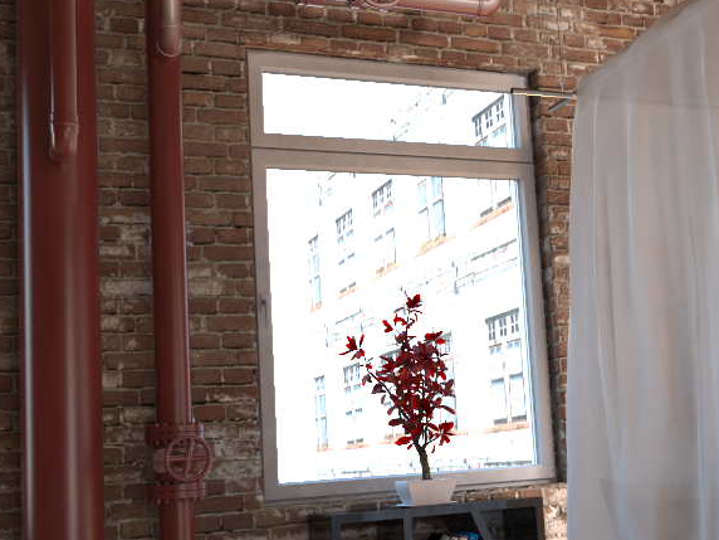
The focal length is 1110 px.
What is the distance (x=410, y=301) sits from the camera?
14.2ft

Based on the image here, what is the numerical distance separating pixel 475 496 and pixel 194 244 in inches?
58.5

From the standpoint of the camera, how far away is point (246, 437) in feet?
13.7

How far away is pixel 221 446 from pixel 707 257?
2.10 m

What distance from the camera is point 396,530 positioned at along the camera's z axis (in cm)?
405

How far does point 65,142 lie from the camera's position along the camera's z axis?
3706 mm

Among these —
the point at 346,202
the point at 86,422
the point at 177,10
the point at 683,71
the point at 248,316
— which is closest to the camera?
the point at 683,71

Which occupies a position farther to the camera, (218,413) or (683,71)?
(218,413)

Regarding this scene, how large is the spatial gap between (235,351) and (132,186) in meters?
0.71

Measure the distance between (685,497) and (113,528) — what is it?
6.83 feet

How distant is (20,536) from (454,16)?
8.77 feet

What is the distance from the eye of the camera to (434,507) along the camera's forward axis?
403cm

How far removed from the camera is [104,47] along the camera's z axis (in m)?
4.28

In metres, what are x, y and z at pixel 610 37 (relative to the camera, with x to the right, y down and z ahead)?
(1.14, -1.07, 5.03)

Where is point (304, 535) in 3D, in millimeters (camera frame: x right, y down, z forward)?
(-198, 996, 4171)

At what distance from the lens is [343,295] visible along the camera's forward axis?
177 inches

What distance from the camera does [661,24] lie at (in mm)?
2939

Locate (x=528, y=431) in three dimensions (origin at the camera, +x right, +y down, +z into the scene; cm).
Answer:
(72, 68, 464)

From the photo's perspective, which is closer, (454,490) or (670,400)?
(670,400)

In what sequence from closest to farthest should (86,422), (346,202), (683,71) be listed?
(683,71), (86,422), (346,202)

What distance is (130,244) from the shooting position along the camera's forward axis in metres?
4.17

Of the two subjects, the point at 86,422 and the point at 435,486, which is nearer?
the point at 86,422

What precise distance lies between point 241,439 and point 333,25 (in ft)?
5.60
